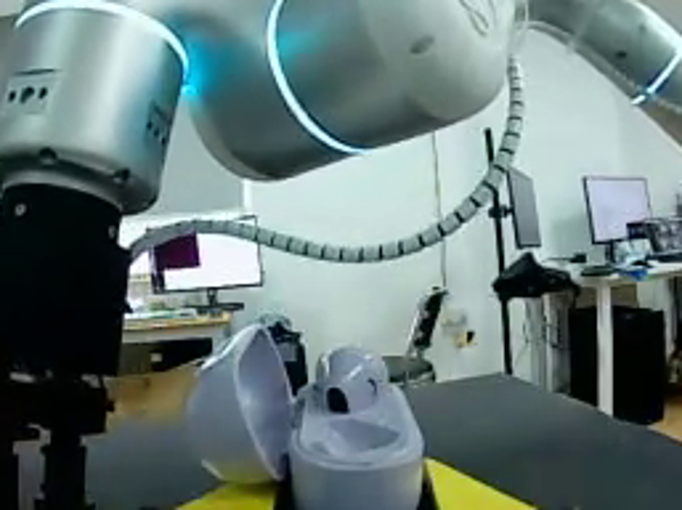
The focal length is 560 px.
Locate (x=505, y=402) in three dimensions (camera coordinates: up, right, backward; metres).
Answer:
(-0.167, 0.186, -0.599)

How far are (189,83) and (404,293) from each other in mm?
2662

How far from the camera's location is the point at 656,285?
3.03 metres

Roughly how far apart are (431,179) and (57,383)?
111.66 inches

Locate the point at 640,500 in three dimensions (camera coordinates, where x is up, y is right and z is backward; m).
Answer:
(-0.164, 0.199, -0.309)

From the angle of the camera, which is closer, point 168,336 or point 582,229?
point 168,336

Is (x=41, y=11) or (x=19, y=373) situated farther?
(x=41, y=11)

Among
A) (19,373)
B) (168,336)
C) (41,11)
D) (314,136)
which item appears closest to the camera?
(19,373)

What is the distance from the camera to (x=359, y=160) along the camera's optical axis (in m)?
2.89

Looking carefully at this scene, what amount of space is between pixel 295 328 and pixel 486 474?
2.43 meters

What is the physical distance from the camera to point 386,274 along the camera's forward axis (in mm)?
2888

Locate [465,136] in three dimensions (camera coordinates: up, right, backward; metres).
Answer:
(0.650, 0.684, -2.978)

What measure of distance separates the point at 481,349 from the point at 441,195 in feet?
2.84

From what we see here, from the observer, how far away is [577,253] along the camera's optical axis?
2883 millimetres

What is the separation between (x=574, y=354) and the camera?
2.54m

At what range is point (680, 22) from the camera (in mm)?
3277

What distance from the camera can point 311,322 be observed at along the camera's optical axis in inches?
111.01

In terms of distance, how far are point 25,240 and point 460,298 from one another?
2.86 m

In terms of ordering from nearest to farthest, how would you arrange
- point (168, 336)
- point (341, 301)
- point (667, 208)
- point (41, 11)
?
point (41, 11) < point (168, 336) < point (341, 301) < point (667, 208)

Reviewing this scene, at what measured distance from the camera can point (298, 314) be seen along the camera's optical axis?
9.224 ft

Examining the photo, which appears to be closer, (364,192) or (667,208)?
(364,192)

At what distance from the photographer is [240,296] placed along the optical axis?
277.1cm

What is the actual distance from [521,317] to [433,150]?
1.02 metres
